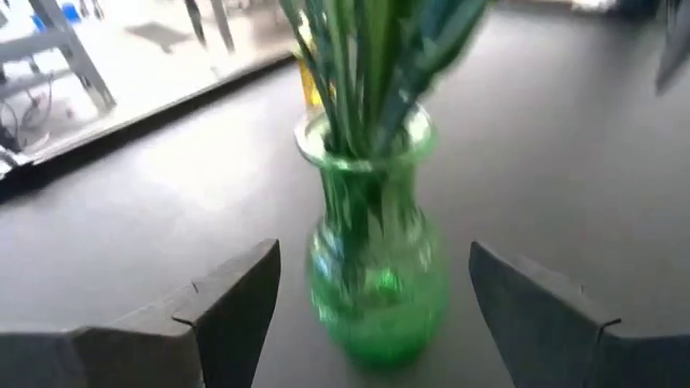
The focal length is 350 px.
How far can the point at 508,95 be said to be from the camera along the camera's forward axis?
38.7 cm

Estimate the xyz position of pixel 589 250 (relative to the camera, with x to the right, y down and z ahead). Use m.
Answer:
(0.159, 0.035, 0.227)

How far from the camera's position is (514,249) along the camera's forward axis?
235 mm

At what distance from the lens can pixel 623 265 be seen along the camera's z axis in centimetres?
21.7

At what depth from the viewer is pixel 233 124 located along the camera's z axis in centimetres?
41.0

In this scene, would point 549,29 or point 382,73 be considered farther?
point 549,29

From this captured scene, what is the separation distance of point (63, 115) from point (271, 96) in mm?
2932

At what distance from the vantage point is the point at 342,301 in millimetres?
155

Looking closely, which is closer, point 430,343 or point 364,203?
point 364,203

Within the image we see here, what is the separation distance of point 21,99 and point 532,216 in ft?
11.61

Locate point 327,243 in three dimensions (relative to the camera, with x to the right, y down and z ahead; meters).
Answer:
(-0.009, 0.020, 0.153)

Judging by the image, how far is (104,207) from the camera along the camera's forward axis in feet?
1.05

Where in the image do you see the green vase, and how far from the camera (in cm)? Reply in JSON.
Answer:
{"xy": [376, 268], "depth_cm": 14.8}

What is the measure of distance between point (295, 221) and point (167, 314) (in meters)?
0.22

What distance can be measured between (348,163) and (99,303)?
22.9 cm

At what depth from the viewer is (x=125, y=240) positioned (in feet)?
0.93

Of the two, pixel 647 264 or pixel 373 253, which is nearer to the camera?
pixel 373 253

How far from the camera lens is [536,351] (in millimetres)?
75
